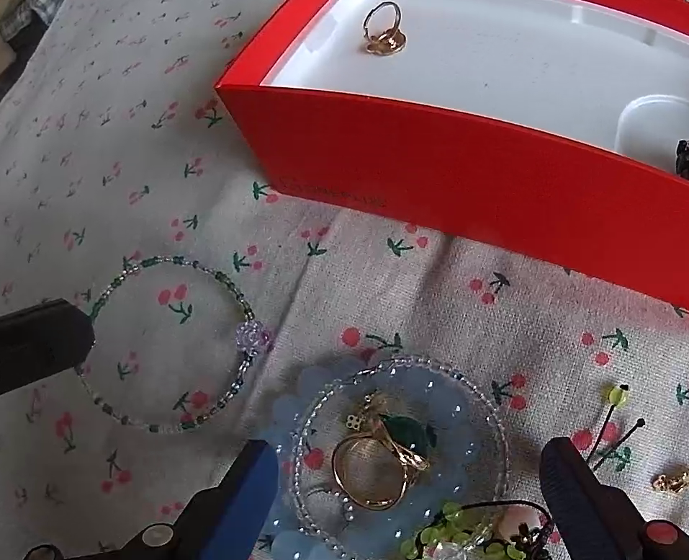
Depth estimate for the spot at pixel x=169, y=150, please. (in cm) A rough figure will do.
Close to 19 cm.
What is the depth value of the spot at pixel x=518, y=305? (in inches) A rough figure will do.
It's 5 in away.
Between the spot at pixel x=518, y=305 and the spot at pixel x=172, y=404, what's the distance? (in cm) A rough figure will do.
My estimate is 12 cm.
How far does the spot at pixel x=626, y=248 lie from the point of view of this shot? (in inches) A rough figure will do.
I'd estimate 4 in.
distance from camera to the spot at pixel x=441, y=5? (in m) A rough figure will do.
Looks like 0.14 m.
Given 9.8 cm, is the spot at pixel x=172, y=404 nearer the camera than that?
No.
